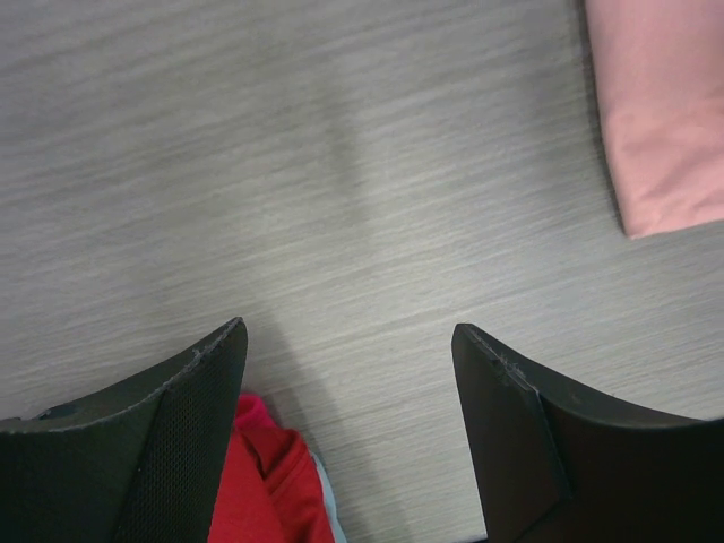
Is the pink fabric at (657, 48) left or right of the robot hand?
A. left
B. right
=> B
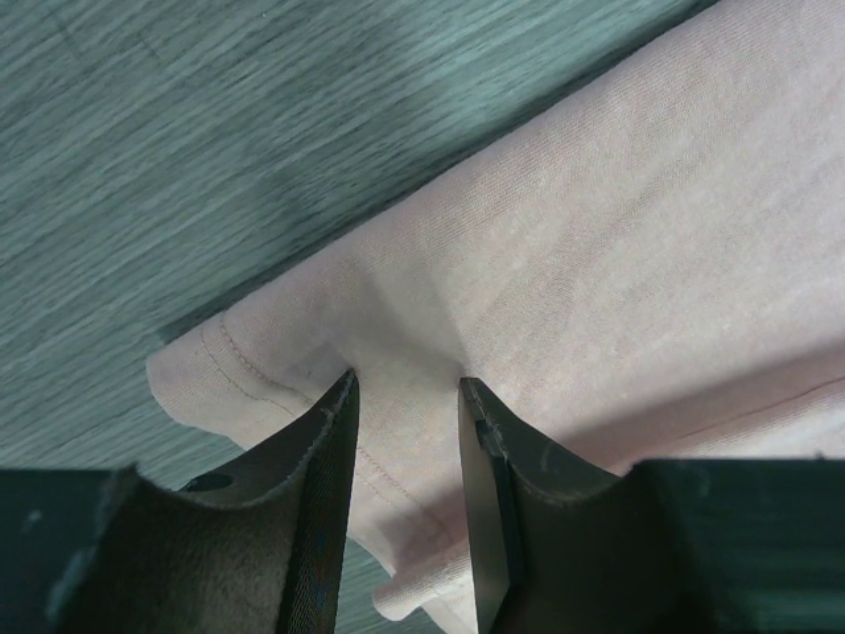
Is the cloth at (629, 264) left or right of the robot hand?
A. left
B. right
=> B
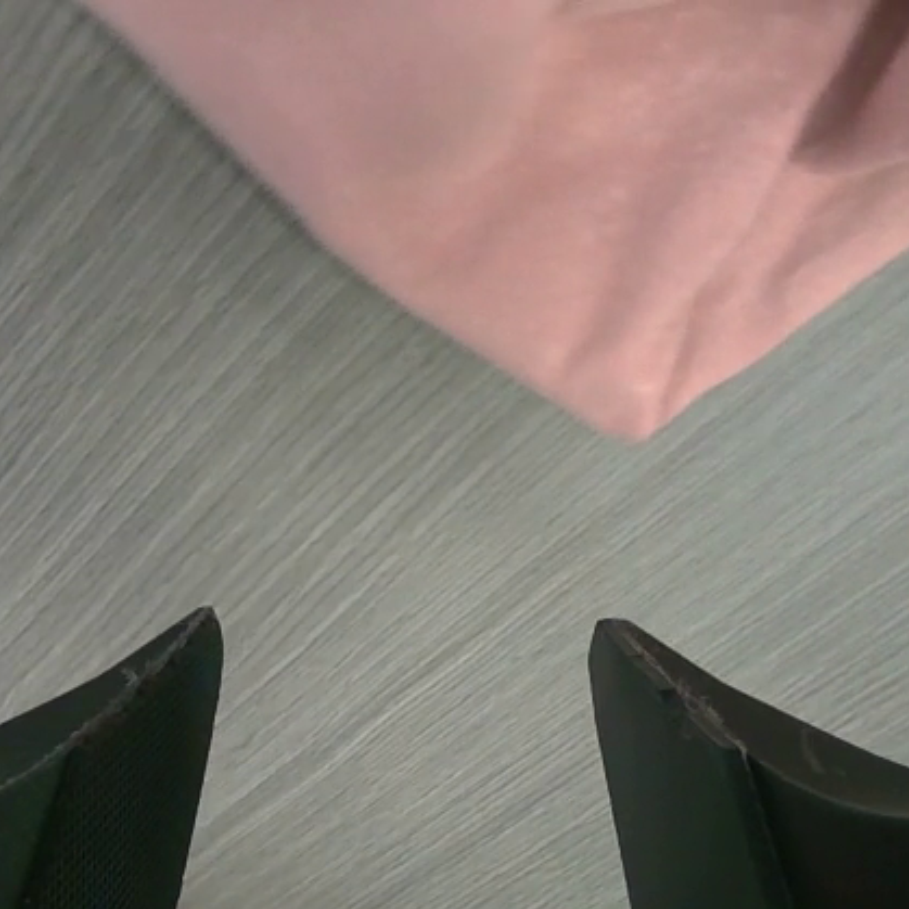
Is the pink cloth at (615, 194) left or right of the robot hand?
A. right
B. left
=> A
